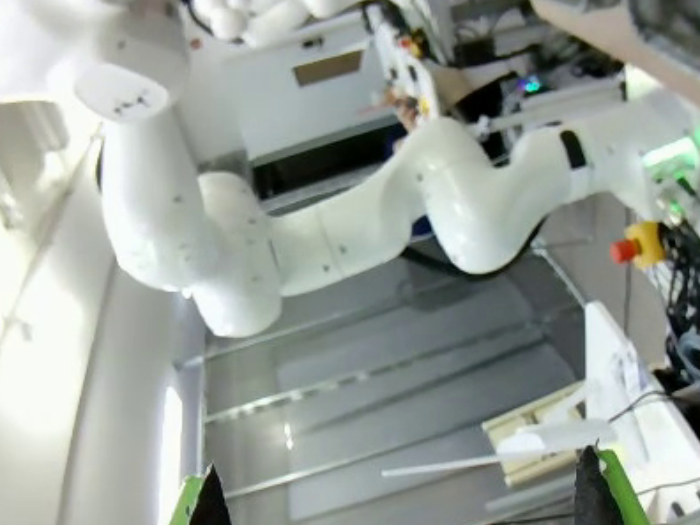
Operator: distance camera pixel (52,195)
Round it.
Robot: 312 centimeters from the camera.
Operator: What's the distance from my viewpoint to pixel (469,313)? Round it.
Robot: Approximately 430 centimeters.
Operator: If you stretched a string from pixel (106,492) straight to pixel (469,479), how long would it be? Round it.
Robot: Somewhere around 185 centimeters.
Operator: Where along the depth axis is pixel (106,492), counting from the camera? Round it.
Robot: The depth is 259 centimeters.
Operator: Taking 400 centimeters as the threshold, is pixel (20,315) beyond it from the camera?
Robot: no
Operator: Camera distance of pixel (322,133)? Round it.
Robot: It's about 611 centimeters away.
